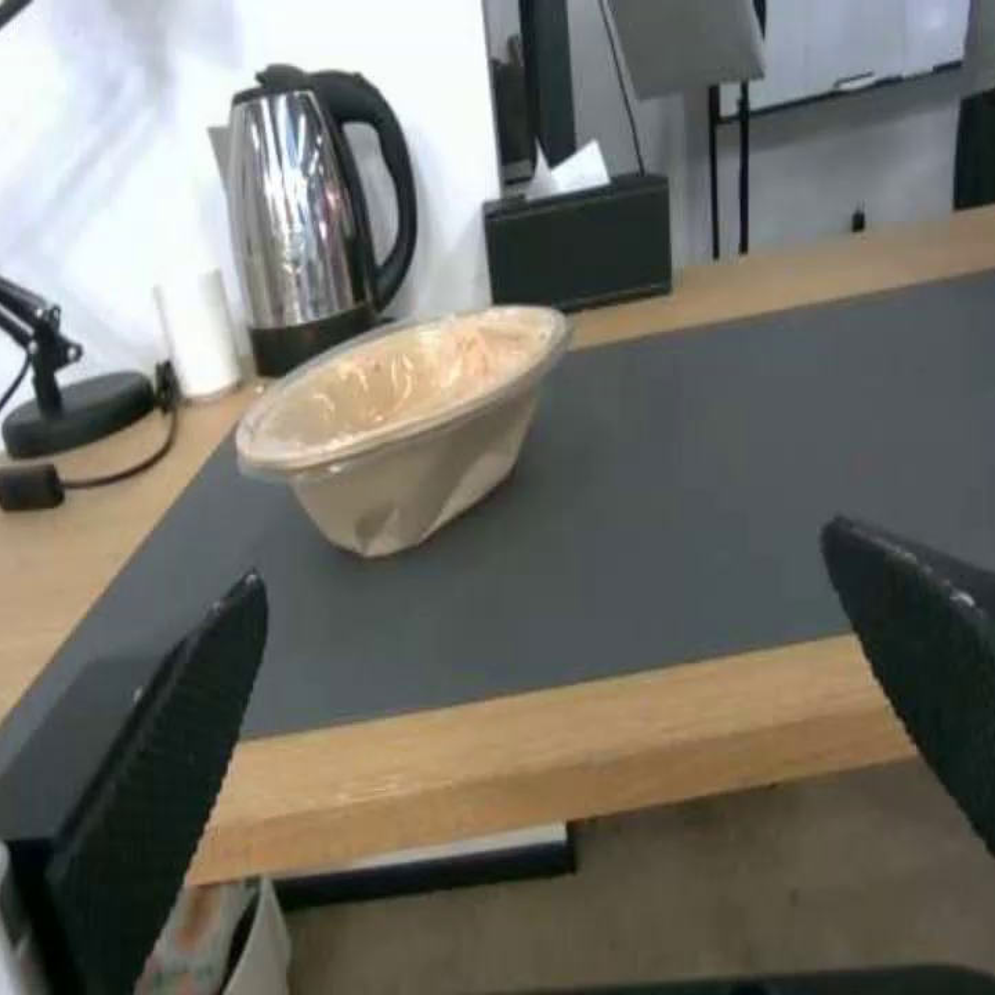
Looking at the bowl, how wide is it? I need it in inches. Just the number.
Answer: 4.8
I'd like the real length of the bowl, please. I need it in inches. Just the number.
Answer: 7.2
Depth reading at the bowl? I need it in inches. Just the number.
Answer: 12.2
